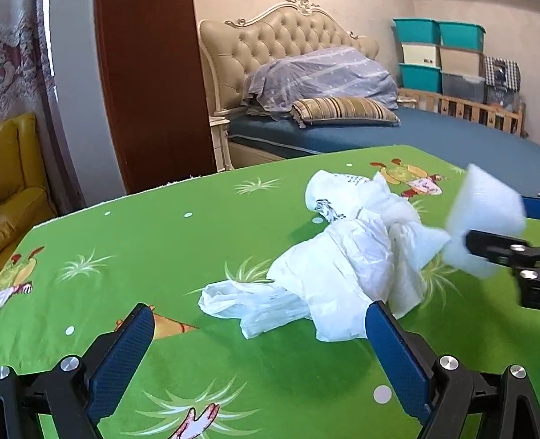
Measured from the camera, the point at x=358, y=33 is 2424 mm away.
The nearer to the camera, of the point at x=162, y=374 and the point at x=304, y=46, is the point at x=162, y=374.
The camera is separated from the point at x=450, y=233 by 180 mm.
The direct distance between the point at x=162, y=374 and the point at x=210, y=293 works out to 69 mm.
